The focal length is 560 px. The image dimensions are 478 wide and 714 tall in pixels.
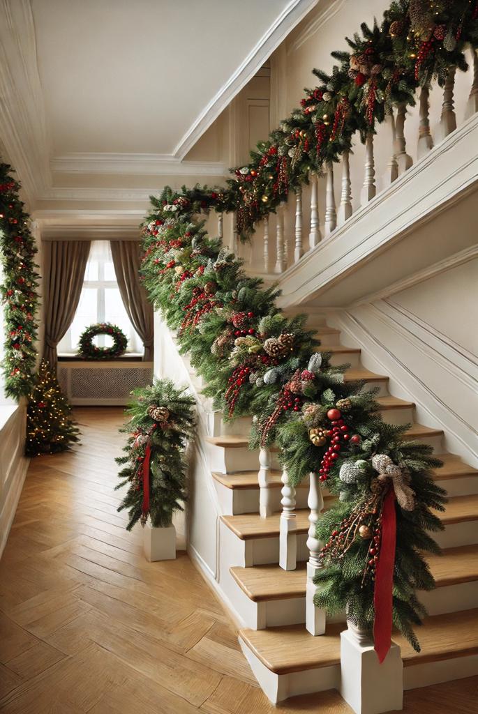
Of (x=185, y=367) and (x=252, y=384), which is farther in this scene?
(x=185, y=367)

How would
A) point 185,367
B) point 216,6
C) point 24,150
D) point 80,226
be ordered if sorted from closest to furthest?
point 216,6, point 185,367, point 24,150, point 80,226

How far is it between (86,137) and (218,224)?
1.52 metres

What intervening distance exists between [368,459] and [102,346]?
340 inches

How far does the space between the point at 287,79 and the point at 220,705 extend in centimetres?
623

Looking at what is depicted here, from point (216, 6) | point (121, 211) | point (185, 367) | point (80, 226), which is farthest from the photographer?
point (80, 226)

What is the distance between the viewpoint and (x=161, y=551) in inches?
139

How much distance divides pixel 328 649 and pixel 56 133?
476 centimetres

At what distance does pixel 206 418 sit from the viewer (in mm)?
3393

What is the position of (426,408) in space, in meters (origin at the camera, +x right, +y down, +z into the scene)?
(1.26, 0.35, 3.76)

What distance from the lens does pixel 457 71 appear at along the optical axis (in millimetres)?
3834

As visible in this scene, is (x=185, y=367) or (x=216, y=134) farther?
(x=216, y=134)

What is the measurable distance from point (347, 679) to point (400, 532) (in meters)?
0.70

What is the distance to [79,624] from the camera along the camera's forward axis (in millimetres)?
2768

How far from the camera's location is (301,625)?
8.15 feet

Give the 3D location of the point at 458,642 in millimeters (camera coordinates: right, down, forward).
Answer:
(922, 1203, 2344)

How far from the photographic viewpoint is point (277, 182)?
4.45m

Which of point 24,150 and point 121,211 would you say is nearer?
point 24,150

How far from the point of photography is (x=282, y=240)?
16.1 feet

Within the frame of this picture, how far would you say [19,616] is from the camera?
284cm

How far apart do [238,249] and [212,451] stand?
3048 millimetres

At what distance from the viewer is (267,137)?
6586 millimetres

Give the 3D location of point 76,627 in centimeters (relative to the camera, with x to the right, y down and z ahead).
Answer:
(-80, 133, 274)
